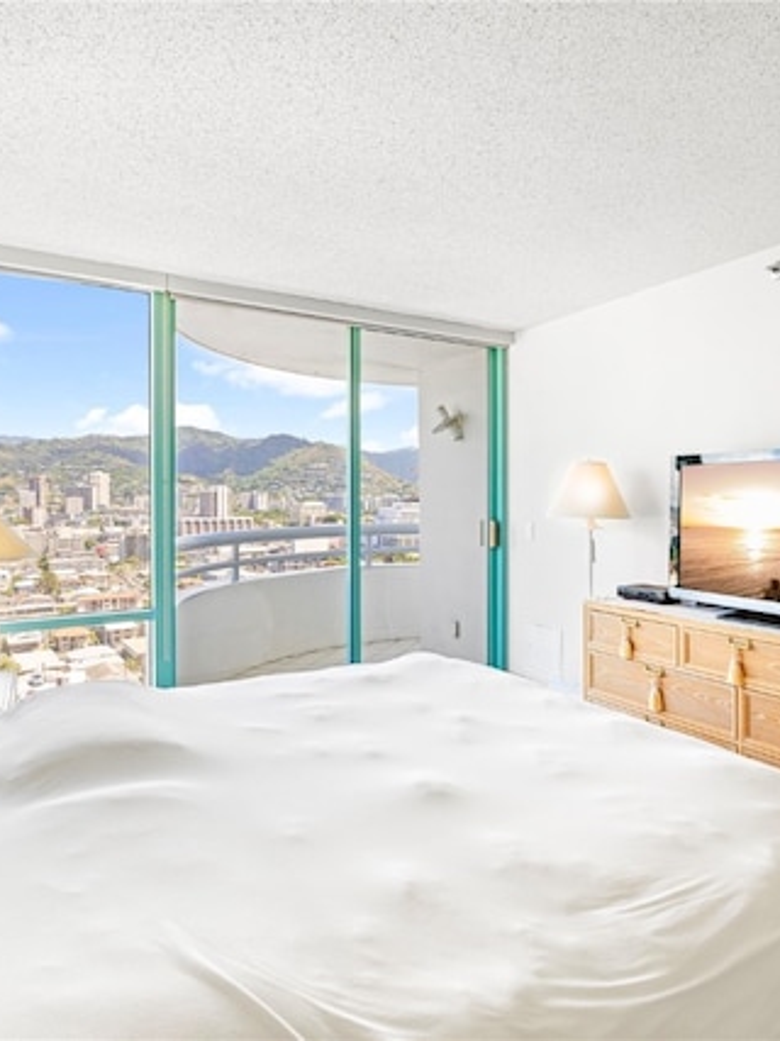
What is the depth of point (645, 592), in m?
3.733
